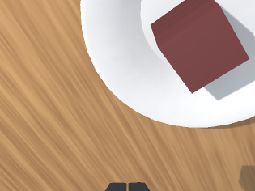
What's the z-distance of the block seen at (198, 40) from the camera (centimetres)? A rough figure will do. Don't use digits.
fourteen centimetres
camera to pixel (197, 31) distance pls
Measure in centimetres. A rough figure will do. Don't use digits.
fourteen centimetres
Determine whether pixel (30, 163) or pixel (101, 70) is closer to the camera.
pixel (101, 70)
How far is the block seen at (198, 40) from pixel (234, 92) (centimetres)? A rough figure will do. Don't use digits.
six centimetres
